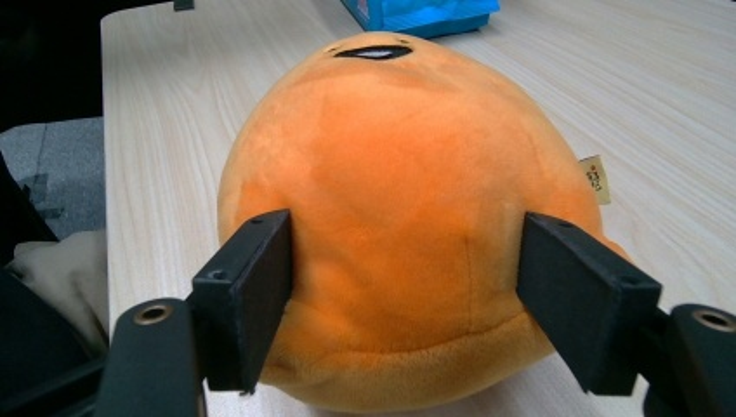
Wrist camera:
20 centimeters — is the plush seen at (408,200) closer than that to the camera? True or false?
True
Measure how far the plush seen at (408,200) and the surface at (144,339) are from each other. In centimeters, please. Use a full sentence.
As the crow flies, the plush seen at (408,200) to the surface at (144,339) is 5.4 centimeters.
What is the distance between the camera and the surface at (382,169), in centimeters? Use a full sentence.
The distance from the camera to the surface at (382,169) is 8.3 centimeters.
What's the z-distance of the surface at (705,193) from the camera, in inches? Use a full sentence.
The estimated depth of the surface at (705,193) from the camera is 8.2 inches.
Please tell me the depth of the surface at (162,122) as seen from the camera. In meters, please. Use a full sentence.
Seen from the camera, the surface at (162,122) lies at a depth of 0.267 meters.
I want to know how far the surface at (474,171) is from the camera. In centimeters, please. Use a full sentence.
Relative to the camera, the surface at (474,171) sits at a depth of 8.4 centimeters.
